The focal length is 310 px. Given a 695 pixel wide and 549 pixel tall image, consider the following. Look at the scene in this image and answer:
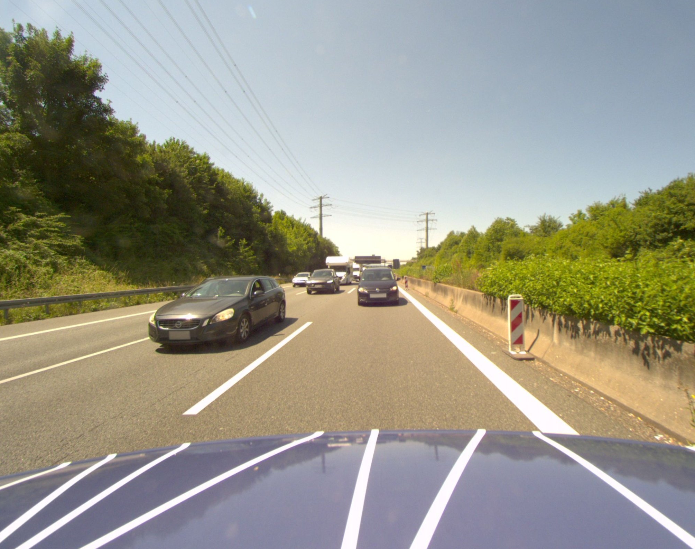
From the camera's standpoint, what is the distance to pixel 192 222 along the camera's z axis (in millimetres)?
37358

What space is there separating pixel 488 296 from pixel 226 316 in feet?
19.3

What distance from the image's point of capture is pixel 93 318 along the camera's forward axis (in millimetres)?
13393

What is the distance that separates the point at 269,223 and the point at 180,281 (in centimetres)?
2523

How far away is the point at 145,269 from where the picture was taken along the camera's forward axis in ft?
83.8

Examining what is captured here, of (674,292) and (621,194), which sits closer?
(674,292)

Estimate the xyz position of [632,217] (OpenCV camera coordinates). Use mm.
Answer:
(32027, -6387, 32303)

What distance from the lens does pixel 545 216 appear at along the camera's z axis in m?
59.4

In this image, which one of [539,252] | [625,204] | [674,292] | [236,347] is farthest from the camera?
[539,252]

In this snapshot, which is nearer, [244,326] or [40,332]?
[244,326]

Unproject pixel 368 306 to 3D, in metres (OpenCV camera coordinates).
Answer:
(1.00, 1.42, 13.87)

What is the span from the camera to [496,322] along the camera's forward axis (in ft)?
22.4

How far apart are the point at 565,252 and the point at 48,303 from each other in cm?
4997

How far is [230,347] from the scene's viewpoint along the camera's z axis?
22.2ft

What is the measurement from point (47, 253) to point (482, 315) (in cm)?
2229

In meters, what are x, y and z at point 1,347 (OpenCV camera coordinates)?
(-8.32, 1.77, 8.49)

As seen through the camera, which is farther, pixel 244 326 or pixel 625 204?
pixel 625 204

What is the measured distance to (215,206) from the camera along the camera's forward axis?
4273 cm

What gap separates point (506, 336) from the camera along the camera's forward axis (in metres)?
6.12

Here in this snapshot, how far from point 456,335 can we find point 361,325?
289cm

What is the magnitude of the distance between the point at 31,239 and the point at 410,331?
21757 mm

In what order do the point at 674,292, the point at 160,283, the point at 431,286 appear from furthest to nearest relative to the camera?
1. the point at 160,283
2. the point at 431,286
3. the point at 674,292

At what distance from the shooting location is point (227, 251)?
4066 centimetres
